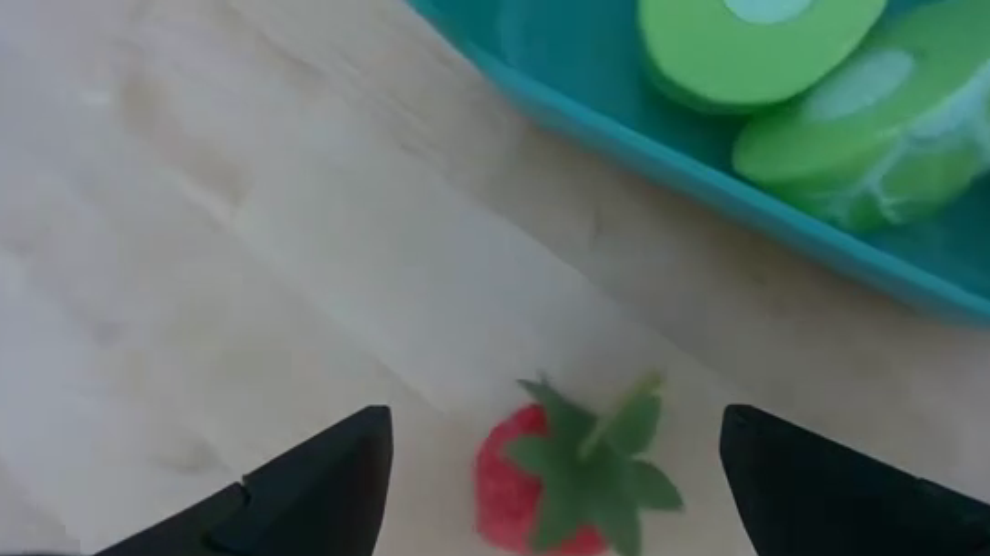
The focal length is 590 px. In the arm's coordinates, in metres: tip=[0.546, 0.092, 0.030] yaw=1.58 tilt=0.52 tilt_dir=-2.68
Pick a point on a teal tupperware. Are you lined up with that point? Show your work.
Teal tupperware: pixel (983, 265)
Going straight down, the gripper lands at: (562, 437)
Offset right in the image ≈ 0.081 m
Offset up in the image ≈ 0.033 m
Image right, in the arm's axes = (cos(yaw), sin(yaw)) = (cos(1.58), sin(1.58)) = (-0.009, 1.000)
Image up, in the arm's axes = (-sin(yaw), cos(yaw)) = (-1.000, -0.009)
Move = offset right × image right + offset up × image up = 0.081 × (-0.009, 1.000) + 0.033 × (-1.000, -0.009) = (-0.034, 0.081) m
New position = tip + move = (0.546, 0.092) + (-0.034, 0.081) = (0.512, 0.173) m
Distance to move = √((-0.034)² + 0.081²) = 0.088 m
Lined up (within 0.02 m)? 0.088 ≥ 0.02, so no
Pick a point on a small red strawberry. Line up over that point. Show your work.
Small red strawberry: pixel (566, 483)
Going straight down, the gripper lands at: (562, 437)
Offset right in the image ≈ 0.002 m
Offset up in the image ≈ -0.008 m
Image right, in the arm's axes = (cos(yaw), sin(yaw)) = (cos(1.58), sin(1.58)) = (-0.009, 1.000)
Image up, in the arm's axes = (-sin(yaw), cos(yaw)) = (-1.000, -0.009)
Move = offset right × image right + offset up × image up = 0.002 × (-0.009, 1.000) + (-0.008) × (-1.000, -0.009) = (0.008, 0.002) m
New position = tip + move = (0.546, 0.092) + (0.008, 0.002) = (0.554, 0.094) m
Distance to move = √(0.008² + 0.002²) = 0.008 m
Lined up before the move (within 0.02 m)? 0.008 < 0.02, so yes
